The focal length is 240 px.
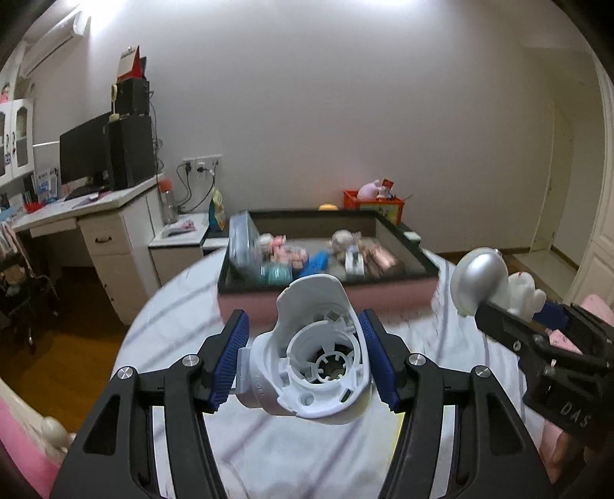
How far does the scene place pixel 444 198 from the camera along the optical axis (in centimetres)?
155.1

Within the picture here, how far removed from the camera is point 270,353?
0.089m

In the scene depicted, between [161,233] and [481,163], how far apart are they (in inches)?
92.85

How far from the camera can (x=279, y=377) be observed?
8.2 cm

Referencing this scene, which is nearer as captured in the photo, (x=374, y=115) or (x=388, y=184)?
(x=374, y=115)

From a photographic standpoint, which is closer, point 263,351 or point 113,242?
point 263,351

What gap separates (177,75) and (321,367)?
1539 mm

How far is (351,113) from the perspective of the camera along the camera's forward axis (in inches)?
47.44

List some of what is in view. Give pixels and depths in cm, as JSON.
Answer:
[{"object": "white desk", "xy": [104, 227], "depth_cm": 77.6}, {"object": "white plastic shell", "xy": [313, 359], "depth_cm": 9.9}]

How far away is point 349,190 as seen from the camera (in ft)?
4.730

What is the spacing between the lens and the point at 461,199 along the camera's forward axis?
5.162ft

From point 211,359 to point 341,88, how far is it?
146.8 cm

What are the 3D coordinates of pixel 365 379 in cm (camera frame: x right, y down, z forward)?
(2.3, 4.5, 7.3)

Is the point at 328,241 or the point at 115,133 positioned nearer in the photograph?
the point at 328,241

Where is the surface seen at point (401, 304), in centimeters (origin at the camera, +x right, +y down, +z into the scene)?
(13.2, 6.8, 28.6)

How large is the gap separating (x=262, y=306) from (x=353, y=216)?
29.2 centimetres

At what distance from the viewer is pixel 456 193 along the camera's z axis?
1542 mm

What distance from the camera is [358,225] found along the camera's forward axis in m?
0.474
